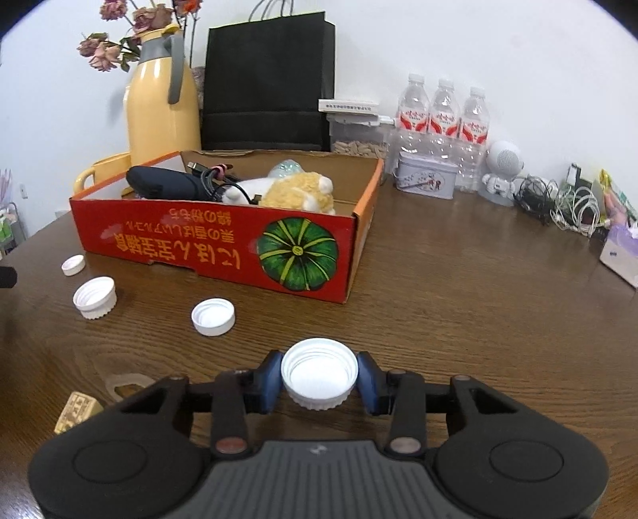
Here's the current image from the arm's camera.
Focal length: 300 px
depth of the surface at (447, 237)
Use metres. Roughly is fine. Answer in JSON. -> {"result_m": 0.34}
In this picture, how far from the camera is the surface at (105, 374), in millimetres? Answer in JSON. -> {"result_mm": 151}
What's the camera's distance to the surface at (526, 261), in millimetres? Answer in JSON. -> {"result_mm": 304}
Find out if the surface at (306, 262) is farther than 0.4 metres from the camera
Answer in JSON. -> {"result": false}
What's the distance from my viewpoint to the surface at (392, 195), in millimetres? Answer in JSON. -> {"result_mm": 456}
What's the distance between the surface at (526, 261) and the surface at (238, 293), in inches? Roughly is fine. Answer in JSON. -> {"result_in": 13}
